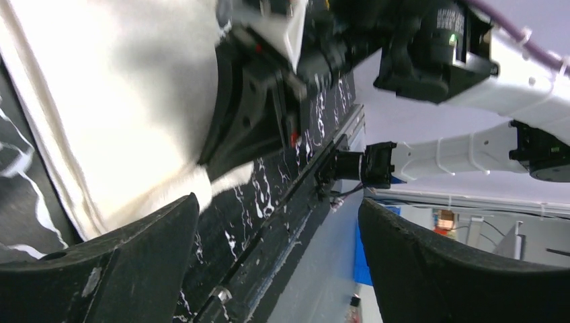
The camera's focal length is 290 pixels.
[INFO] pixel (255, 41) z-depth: 20.4 centimeters
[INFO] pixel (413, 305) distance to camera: 8.4 centimeters
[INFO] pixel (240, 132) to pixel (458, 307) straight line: 19.2 centimeters
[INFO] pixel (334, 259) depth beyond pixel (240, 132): 46.1 centimeters
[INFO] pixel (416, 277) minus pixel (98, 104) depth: -10.5 centimeters
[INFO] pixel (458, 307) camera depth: 6.3 centimeters
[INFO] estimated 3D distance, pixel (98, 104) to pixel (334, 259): 62.3 centimeters
